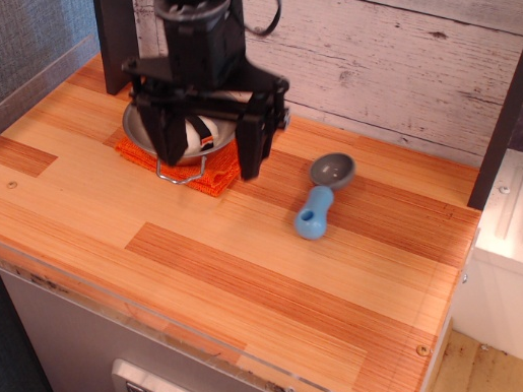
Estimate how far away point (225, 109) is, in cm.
35.7
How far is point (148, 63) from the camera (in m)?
0.364
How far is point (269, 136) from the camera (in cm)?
37.8
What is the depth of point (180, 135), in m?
0.402
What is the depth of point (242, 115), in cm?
35.0
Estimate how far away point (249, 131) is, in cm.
34.9
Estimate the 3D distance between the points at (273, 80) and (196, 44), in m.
0.047
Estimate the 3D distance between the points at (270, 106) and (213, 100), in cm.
3.5
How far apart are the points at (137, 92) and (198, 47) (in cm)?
6.5
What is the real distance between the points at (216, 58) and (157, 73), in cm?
4.3
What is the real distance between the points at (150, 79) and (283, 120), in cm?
8.6
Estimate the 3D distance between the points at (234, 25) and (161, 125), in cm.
7.4
